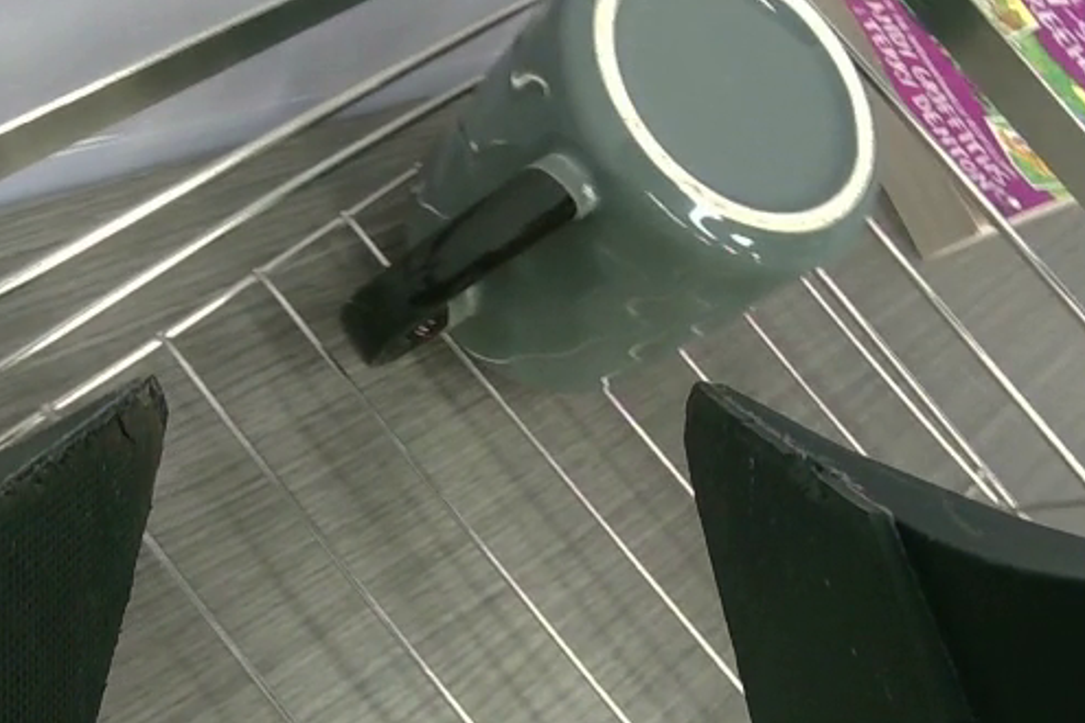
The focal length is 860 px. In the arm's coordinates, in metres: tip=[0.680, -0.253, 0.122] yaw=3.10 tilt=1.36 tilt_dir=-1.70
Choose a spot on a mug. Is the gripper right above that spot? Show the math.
Mug: at (671, 158)
Going straight down, the gripper lands at: (312, 510)
Offset right in the image: about 0.039 m
Offset up in the image: about 0.045 m
Image right, in the arm's axes = (cos(yaw), sin(yaw)) = (cos(3.10), sin(3.10)) = (-0.999, 0.042)
Image up, in the arm's axes = (-sin(yaw), cos(yaw)) = (-0.042, -0.999)
Move = offset right * image right + offset up * image up = 0.039 * (-0.999, 0.042) + 0.045 * (-0.042, -0.999) = (-0.041, -0.043) m
New position = tip + move = (0.680, -0.253) + (-0.041, -0.043) = (0.639, -0.296) m
Distance to move = sqrt((-0.041)^2 + (-0.043)^2) = 0.059 m
Lined up (within 0.02 m)? 0.059 >= 0.02, so no
